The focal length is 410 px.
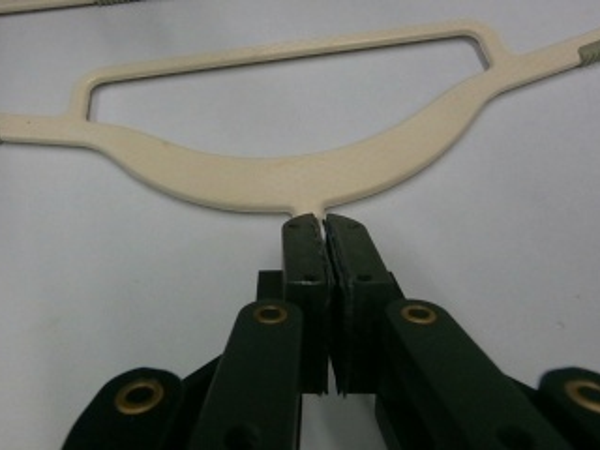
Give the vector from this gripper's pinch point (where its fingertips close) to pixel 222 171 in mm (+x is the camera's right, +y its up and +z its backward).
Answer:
(-27, 21, -1)

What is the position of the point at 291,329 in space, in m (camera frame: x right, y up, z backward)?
(-0.001, -0.016, -0.062)

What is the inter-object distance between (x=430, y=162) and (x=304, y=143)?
40 mm

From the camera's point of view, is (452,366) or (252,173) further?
(252,173)

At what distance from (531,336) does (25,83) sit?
18.8 cm

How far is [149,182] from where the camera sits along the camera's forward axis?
0.375 ft

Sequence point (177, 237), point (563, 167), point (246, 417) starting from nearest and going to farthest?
point (246, 417), point (177, 237), point (563, 167)

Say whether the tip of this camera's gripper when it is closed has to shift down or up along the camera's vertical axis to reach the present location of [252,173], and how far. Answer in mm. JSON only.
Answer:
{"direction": "up", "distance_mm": 21}

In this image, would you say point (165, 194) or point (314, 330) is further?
point (165, 194)

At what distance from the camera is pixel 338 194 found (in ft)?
0.355

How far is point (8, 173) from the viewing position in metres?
0.131

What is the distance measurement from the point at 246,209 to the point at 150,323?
0.121 ft

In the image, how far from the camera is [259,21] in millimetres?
163

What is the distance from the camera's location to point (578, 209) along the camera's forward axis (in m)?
0.118

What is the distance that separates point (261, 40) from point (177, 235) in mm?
93

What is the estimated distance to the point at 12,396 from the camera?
0.323ft

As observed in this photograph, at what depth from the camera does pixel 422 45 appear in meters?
0.153

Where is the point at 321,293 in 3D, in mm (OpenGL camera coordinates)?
(4, -12, -71)

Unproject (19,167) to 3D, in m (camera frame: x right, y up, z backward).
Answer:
(-0.093, 0.019, -0.132)

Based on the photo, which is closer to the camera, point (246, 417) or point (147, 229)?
point (246, 417)

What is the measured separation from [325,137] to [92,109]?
0.276 feet

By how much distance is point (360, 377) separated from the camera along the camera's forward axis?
73 mm

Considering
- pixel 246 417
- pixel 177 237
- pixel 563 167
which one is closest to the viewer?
pixel 246 417

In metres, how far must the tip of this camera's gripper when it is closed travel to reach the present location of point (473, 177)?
0.053

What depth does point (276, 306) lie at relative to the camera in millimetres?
67

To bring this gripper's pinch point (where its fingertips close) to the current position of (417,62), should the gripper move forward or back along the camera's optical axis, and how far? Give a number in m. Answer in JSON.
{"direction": "forward", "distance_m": 0.036}
